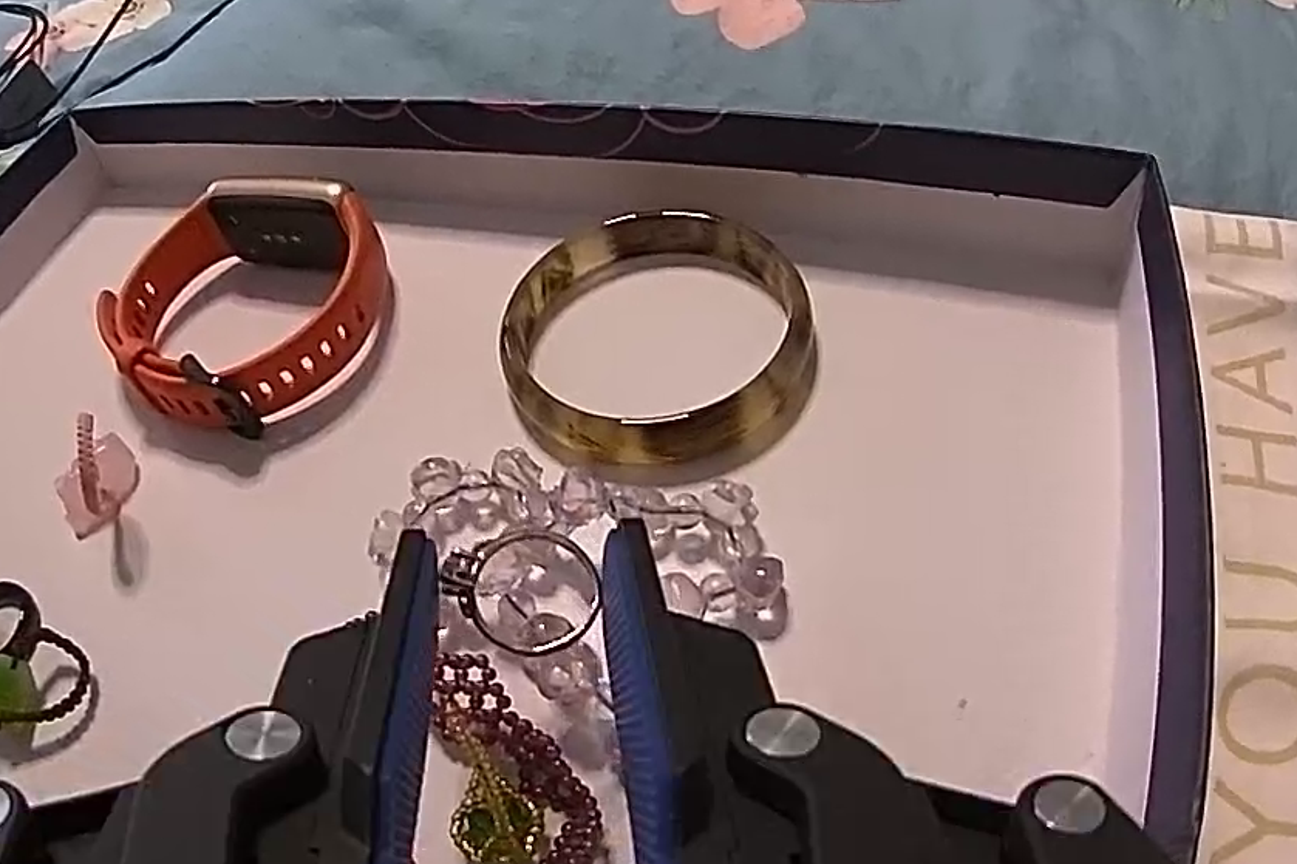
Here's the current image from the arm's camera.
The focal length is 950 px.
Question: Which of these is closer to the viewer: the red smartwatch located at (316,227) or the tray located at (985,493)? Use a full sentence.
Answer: Depth-wise, of the red smartwatch located at (316,227) and the tray located at (985,493), the nearer is the tray.

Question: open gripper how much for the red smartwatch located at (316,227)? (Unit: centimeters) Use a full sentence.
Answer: Width-wise, the red smartwatch located at (316,227) comes in at 6.6 centimetres.

